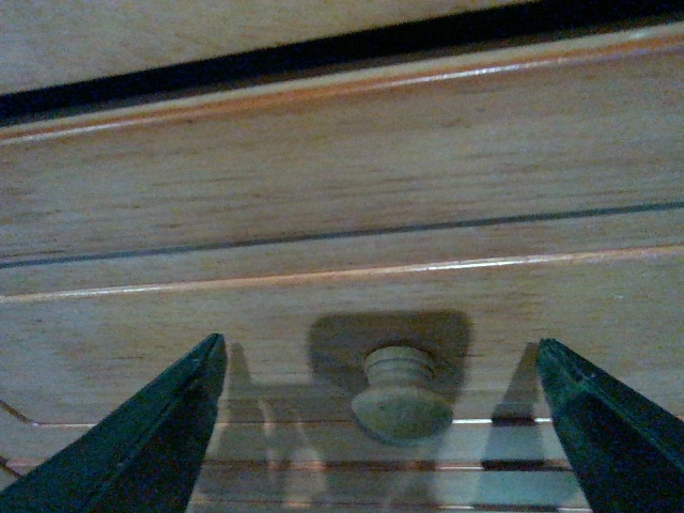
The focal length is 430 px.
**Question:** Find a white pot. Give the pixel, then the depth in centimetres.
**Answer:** I don't see a white pot.

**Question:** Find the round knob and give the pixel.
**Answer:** x=401, y=393

